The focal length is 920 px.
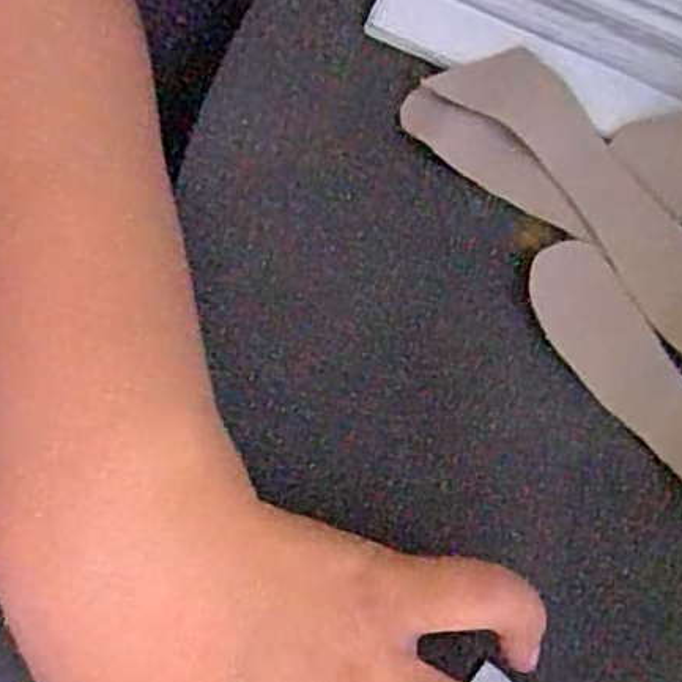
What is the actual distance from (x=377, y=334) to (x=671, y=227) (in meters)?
0.09

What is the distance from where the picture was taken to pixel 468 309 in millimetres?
267

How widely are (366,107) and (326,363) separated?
7.9 centimetres

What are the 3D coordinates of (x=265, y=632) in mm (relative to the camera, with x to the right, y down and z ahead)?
(-15, 61, 192)

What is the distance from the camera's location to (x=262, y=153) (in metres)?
0.28

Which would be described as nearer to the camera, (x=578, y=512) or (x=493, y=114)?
(x=578, y=512)

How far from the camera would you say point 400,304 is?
270 mm

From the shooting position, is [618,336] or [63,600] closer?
[63,600]

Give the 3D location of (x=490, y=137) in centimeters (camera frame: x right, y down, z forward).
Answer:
(4.6, -6.1, 27.8)

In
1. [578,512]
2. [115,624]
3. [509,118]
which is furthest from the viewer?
[509,118]

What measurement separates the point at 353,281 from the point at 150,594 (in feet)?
0.38

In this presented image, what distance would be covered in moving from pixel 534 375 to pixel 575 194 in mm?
57

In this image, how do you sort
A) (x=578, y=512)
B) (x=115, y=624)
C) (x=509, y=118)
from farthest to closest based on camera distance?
(x=509, y=118), (x=578, y=512), (x=115, y=624)

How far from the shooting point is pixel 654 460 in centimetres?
25.2

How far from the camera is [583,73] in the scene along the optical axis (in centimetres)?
28.7

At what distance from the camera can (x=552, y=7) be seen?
0.902 feet

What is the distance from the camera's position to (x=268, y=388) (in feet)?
0.86

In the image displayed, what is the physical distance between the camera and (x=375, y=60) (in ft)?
0.95

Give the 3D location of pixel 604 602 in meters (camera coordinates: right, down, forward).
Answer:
(0.071, 0.071, 0.242)

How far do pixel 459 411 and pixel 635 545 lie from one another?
61mm

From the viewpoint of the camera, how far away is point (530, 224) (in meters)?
0.27

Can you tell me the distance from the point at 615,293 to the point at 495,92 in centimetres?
7.1

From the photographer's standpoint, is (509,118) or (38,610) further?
(509,118)
